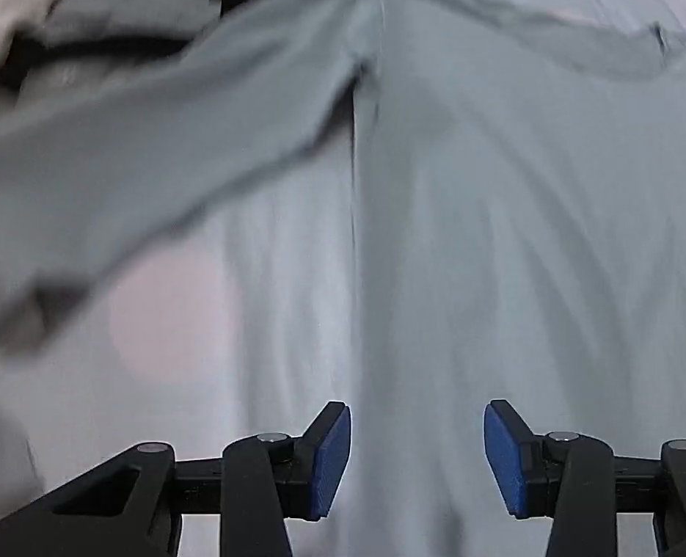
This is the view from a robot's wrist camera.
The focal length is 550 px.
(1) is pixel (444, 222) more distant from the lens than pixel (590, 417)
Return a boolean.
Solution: true
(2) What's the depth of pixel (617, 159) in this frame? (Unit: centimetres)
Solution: 33.4
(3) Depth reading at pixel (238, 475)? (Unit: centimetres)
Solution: 9.0
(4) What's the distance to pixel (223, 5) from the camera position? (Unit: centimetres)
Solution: 37.6
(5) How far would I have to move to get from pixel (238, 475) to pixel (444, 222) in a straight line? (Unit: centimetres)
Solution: 22.1
